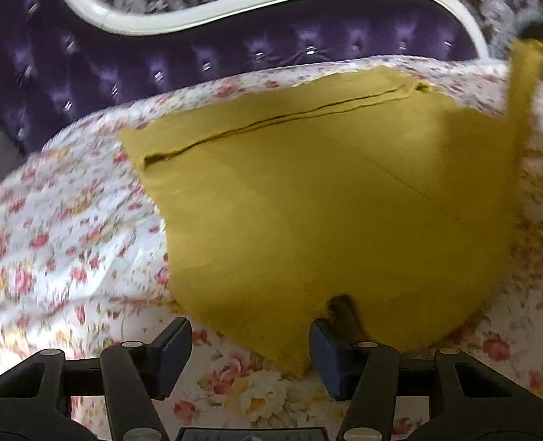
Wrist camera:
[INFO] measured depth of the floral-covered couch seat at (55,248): 31.9 centimetres.
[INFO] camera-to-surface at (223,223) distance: 28.3 centimetres.
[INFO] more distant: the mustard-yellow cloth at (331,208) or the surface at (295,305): The mustard-yellow cloth at (331,208).
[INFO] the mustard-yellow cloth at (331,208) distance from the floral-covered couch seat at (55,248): 25.9 centimetres.
